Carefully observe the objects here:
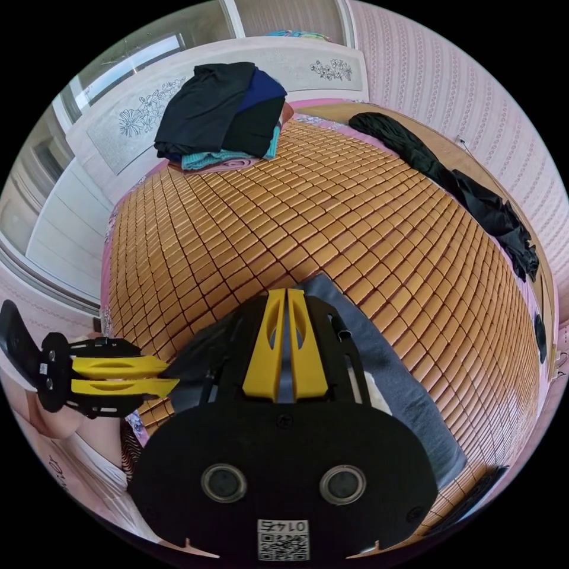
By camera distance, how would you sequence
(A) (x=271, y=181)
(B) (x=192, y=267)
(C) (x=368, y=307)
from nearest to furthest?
(C) (x=368, y=307) < (B) (x=192, y=267) < (A) (x=271, y=181)

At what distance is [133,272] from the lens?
0.847 feet

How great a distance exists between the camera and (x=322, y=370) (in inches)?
2.55

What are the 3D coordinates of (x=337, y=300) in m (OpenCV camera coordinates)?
(0.063, 0.012, 0.185)

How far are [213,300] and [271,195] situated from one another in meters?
0.204

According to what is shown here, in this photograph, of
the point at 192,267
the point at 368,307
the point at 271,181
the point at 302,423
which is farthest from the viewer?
the point at 271,181

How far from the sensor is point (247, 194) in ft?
0.920

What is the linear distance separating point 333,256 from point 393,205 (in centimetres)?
17.1

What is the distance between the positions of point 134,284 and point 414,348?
1.498ft

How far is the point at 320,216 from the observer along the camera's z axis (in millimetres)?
240

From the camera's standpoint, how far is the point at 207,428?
0.039 meters

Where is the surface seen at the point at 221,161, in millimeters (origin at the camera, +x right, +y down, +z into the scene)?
(-142, -300, 308)

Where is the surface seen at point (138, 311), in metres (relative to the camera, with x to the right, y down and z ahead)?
(-0.247, 0.037, 0.222)

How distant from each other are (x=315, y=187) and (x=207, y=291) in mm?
254

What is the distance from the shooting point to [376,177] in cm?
27.1

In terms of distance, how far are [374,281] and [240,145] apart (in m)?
0.355

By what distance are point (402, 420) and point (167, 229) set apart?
0.488 m

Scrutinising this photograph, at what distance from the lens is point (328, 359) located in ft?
0.225

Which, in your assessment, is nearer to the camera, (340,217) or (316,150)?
(340,217)

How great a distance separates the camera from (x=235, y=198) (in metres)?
0.281

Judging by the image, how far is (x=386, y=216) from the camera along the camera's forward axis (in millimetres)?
229

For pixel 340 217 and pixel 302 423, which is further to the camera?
pixel 340 217
